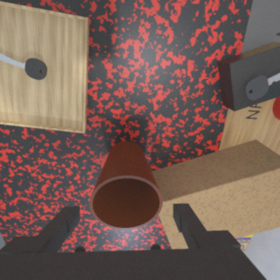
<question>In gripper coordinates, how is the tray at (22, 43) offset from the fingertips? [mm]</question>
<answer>left by 112 / up by 153 / forward by 58</answer>
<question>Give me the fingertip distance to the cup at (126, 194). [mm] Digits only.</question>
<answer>90</answer>
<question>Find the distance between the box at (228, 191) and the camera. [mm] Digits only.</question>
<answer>213</answer>
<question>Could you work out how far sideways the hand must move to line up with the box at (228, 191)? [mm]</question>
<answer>right by 116</answer>
